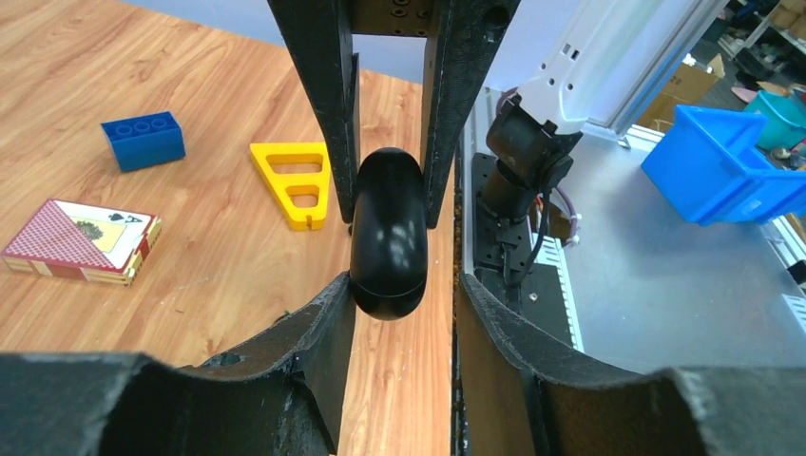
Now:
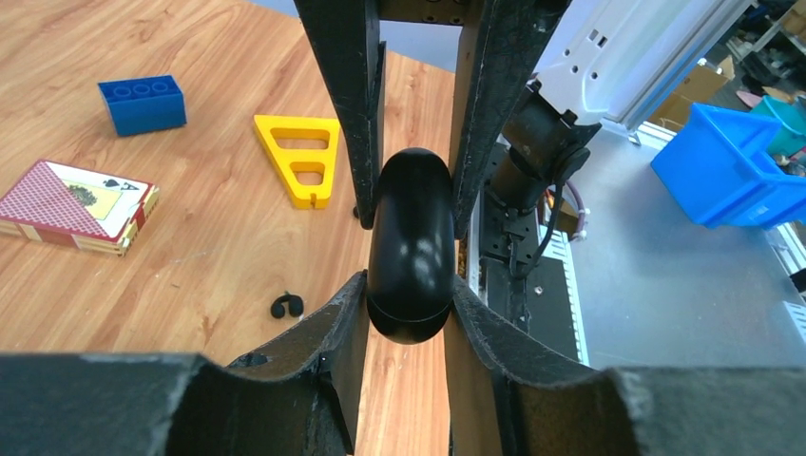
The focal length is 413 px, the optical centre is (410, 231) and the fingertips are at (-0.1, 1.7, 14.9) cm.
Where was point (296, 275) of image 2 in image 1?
[295, 294]
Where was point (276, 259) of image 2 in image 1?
[275, 281]
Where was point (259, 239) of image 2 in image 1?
[258, 262]
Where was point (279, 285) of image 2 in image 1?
[280, 305]
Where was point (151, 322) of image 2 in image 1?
[158, 347]
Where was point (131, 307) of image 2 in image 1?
[138, 334]
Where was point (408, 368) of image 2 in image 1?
[407, 379]
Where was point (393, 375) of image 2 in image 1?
[393, 387]
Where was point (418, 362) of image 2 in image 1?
[417, 373]
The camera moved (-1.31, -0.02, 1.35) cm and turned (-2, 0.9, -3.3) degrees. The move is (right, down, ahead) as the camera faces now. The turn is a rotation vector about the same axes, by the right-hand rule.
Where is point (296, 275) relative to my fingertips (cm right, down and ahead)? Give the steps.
Match in image 1: (295, 294)
Lens distortion: small, but the point shifts too little to triangulate reliably
Estimated depth ≈ 36.8 cm
Right of the camera = (x - centre x) * depth / focal length = (296 - 410) * 36.8 / 413 = -10.2 cm
Down from the camera = (y - centre y) * depth / focal length = (275 - 231) * 36.8 / 413 = 3.9 cm
From the fingertips = (right, down, depth) - fingertips = (-10.2, 3.9, 36.8) - (-0.1, 1.7, 14.9) = (-10.1, 2.2, 21.9) cm
Would closing now pinch that exact spot? no
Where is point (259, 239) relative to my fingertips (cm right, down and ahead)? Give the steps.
Match in image 1: (258, 262)
Lens distortion: small
Without the rotation = (258, 262) rotated by (2, -0.9, 3.3) degrees = (250, 239)
Shift in x = 250 - 259 = -9 px, too small to triangulate
Estimated depth ≈ 37.9 cm
Right of the camera ≈ -14.0 cm
Down from the camera ≈ 0.8 cm
From the fingertips = (right, down, depth) - fingertips = (-14.0, 0.8, 37.9) - (-0.1, 1.7, 14.9) = (-13.9, -0.9, 23.0) cm
Would closing now pinch that exact spot? no
